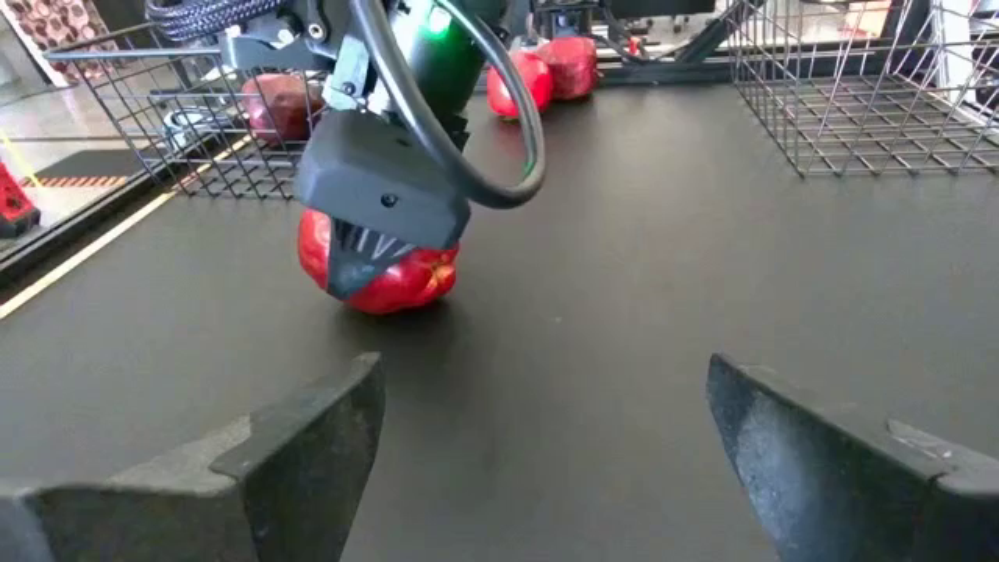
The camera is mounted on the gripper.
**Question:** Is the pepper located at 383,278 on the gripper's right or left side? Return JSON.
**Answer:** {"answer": "left"}

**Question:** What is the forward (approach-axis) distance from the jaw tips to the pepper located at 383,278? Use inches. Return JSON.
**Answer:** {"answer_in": 6.1}

